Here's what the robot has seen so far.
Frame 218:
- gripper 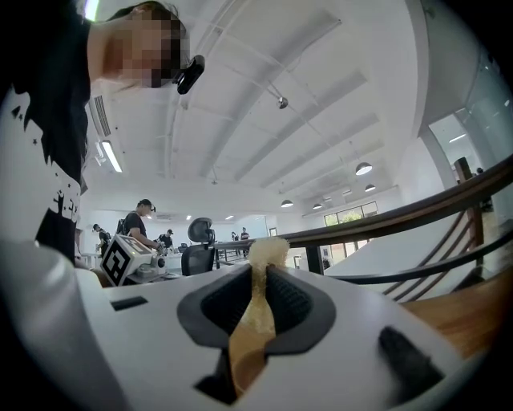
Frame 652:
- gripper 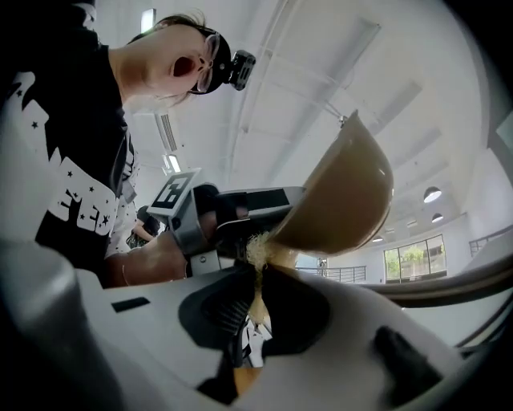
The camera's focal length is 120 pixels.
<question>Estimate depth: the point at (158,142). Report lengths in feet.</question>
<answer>7.8 feet</answer>
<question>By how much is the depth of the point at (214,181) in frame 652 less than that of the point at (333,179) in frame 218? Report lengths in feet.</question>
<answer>5.2 feet</answer>
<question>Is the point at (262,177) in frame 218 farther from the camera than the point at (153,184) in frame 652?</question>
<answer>Yes</answer>
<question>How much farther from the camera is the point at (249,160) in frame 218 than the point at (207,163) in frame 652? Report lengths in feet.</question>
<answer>3.5 feet</answer>
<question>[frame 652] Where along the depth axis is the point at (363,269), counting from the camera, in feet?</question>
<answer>16.5 feet</answer>
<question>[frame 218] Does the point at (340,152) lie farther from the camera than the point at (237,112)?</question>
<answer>Yes</answer>
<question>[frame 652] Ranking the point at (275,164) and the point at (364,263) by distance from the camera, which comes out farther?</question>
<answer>The point at (364,263)</answer>
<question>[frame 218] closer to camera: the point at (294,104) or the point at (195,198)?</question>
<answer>The point at (294,104)</answer>
